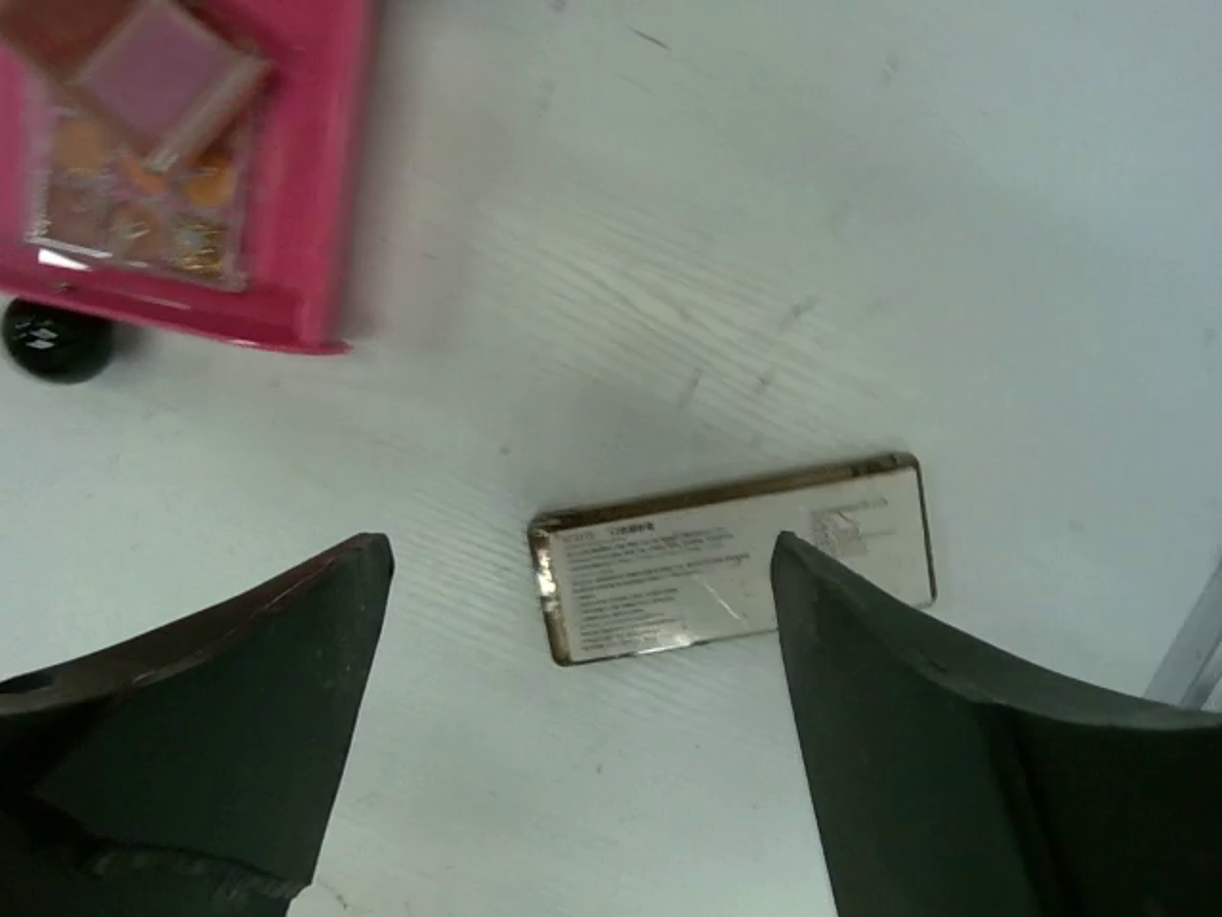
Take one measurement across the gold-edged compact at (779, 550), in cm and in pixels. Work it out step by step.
True size ≈ 12.9 cm
Opposite edges: (537, 593), (926, 525)
Apparent size = √((926 - 537)² + (593 - 525)²) = 395 px
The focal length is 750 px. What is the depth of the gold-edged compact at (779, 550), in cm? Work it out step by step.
Distance from the camera = focal length × true size / apparent size = 750 × 12.9 / 395 = 24.5 cm
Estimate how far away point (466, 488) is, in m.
0.26
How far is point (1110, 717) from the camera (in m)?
0.06
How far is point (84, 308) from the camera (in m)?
0.21
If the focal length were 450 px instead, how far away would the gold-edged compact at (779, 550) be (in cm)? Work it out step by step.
Distance from the camera = focal length × true size / apparent size = 450 × 12.9 / 395 = 14.7 cm
